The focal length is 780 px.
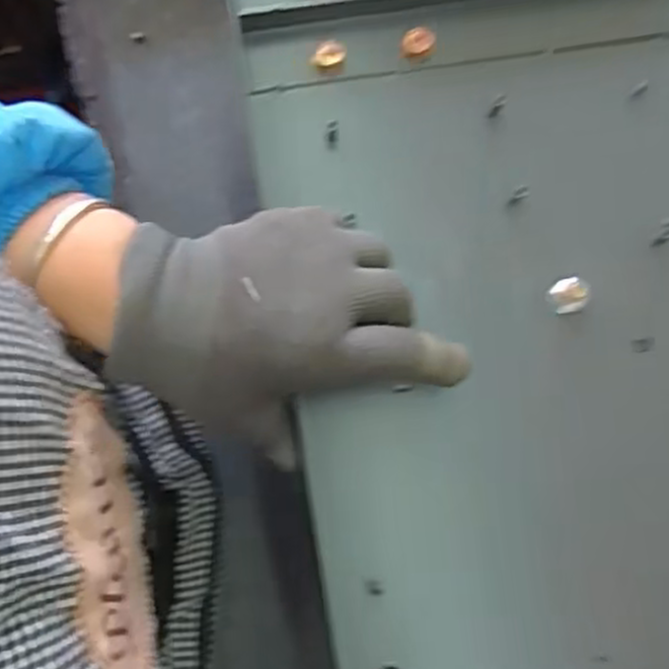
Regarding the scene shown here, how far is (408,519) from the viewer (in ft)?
1.272

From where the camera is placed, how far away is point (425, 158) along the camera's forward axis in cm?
40.8

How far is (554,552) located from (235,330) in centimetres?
19.3

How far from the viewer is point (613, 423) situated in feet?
1.292

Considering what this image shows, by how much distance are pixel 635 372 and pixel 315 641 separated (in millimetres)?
278

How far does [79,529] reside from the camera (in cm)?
27.9

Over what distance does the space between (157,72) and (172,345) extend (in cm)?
33.0

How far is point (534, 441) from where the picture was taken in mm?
396

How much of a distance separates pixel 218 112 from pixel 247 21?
179 millimetres

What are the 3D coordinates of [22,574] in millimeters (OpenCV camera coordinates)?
(-98, 75, 240)

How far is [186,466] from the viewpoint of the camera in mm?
427

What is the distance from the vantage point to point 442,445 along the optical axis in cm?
39.5

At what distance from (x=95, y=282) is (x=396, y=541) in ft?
0.619

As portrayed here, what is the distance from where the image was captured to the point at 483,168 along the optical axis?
16.04 inches

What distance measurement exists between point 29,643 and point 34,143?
195mm

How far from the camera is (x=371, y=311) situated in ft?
1.095

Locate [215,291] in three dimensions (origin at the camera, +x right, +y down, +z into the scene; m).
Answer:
(-0.051, -0.018, 0.328)

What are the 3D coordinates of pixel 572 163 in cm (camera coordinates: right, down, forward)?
(12.2, -8.9, 40.9)
